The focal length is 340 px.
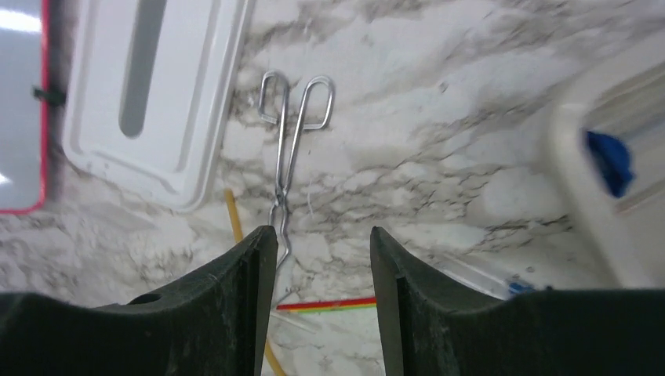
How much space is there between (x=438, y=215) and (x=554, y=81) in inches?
5.34

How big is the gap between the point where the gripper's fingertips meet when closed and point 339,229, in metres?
0.177

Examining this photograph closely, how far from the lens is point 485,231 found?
0.930ft

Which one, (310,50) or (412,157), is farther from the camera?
(310,50)

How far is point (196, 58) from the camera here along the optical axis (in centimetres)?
34.2

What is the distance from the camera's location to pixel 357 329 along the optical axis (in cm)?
32.8

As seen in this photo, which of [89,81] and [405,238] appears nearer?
[405,238]

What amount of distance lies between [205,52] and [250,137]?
9.6cm

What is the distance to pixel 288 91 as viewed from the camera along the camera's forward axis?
328 millimetres

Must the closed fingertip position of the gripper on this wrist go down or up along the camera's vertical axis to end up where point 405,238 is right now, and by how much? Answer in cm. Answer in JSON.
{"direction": "down", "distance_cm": 2.5}

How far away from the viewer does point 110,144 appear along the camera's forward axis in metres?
0.389

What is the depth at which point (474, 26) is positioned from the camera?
0.894 ft

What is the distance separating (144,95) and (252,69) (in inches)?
5.02

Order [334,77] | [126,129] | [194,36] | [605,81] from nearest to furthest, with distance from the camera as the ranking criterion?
[605,81] < [334,77] < [194,36] < [126,129]

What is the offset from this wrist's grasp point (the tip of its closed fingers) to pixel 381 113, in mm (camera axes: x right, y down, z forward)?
(47, -87, 153)

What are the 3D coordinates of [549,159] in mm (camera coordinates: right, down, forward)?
(168, -24, 263)

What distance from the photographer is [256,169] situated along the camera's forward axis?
34.7 cm

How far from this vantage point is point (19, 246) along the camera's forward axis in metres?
0.481

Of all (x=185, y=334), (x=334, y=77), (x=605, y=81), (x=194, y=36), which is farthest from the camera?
(x=194, y=36)

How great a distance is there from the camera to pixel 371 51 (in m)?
0.300

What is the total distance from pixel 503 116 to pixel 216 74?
266 mm

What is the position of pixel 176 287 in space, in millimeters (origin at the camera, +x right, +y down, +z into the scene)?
(-39, 24, 84)

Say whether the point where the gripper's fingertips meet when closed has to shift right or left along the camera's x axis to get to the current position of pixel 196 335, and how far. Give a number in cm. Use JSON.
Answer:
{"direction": "left", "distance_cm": 2.1}

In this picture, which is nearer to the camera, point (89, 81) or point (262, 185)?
point (262, 185)

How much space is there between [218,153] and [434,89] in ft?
0.733

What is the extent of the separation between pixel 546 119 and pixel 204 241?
0.349m

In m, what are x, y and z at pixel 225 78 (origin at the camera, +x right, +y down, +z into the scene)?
(-0.109, -0.111, 0.338)
